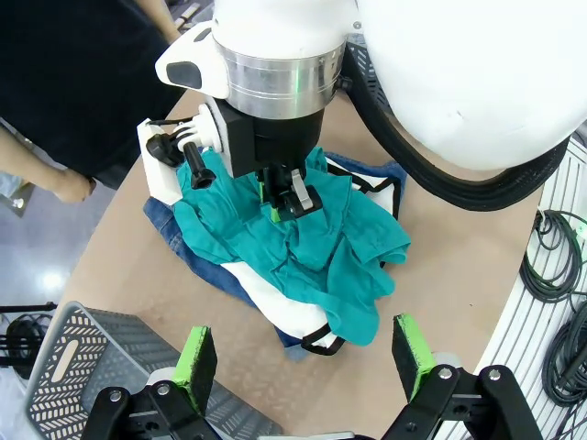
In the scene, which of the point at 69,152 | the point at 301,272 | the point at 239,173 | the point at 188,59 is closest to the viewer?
the point at 188,59

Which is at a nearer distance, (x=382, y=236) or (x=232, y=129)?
(x=232, y=129)

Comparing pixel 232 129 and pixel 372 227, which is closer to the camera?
pixel 232 129

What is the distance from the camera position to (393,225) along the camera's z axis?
0.37 meters

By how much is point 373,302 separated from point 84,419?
0.47 m

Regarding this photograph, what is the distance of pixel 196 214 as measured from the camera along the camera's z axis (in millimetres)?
389

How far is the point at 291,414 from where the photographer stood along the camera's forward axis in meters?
0.38

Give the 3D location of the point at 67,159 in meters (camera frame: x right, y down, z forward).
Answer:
(-0.479, -0.135, 0.583)

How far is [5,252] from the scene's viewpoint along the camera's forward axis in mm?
1495

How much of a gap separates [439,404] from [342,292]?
0.25 meters

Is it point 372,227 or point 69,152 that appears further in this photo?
point 69,152

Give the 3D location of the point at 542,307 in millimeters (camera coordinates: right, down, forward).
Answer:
(477, 163, 489)

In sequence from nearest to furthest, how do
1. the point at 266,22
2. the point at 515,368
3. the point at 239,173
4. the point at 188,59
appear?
1. the point at 266,22
2. the point at 188,59
3. the point at 239,173
4. the point at 515,368

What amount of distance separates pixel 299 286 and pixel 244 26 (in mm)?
242

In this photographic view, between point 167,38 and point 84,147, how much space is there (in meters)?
0.28

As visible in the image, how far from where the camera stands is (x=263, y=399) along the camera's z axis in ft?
1.26

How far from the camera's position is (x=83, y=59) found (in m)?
0.45

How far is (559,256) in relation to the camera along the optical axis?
0.50 meters

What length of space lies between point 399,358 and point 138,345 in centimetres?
32.8

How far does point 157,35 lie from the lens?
21.61 inches

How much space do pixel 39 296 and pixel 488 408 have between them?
1973 millimetres

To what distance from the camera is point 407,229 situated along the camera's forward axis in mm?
419

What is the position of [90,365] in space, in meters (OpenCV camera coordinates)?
(-0.301, 0.213, 0.397)
